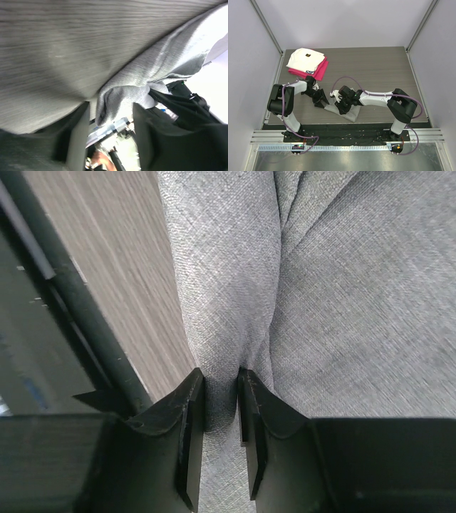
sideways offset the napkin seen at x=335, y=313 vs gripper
right 2.2 inches
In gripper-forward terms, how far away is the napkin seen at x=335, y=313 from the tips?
0.6 inches
